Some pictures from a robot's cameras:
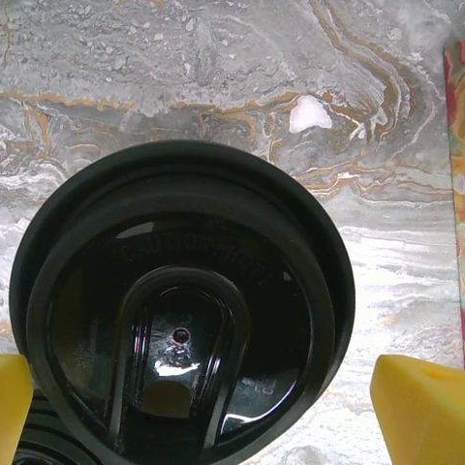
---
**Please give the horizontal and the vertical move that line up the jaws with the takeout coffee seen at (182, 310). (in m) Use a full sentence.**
The planar move that aligns the end effector with the takeout coffee seen at (182, 310) is 0.004 metres to the left and 0.014 metres up.

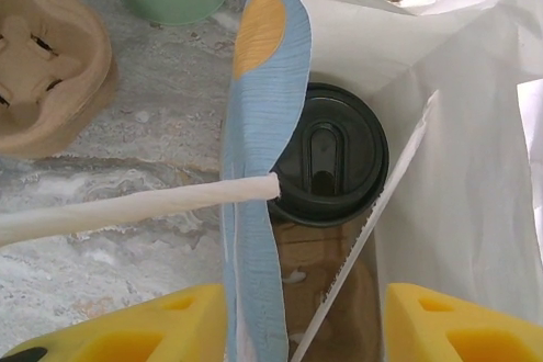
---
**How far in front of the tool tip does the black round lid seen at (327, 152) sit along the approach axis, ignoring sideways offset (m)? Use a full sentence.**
The along-axis distance from the fingertips to the black round lid seen at (327, 152) works out to 0.156 metres.

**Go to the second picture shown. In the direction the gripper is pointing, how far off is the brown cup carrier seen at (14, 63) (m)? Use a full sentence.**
Measured along the approach axis, the fingertips are short of the brown cup carrier seen at (14, 63) by 0.211 metres.

